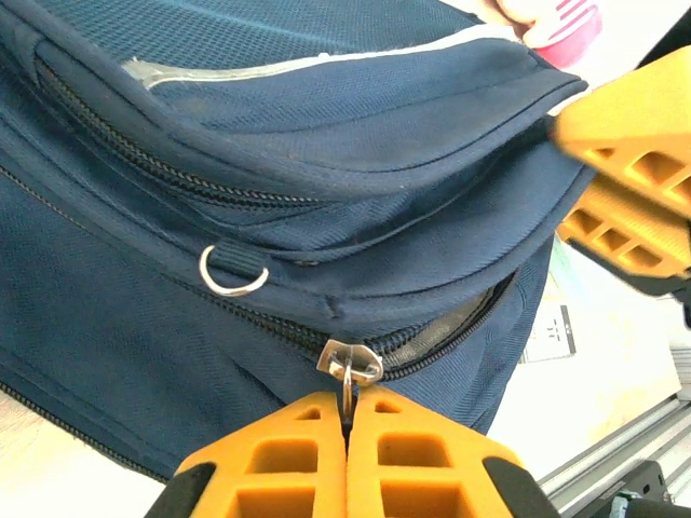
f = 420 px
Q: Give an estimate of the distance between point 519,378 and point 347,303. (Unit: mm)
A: approximately 319 millimetres
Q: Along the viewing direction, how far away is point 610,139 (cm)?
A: approximately 11.1 centimetres
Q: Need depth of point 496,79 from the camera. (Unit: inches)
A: approximately 5.0 inches
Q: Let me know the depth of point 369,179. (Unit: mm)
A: approximately 87 millimetres
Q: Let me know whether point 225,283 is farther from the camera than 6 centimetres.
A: yep
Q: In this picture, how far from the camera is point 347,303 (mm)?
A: approximately 87 millimetres
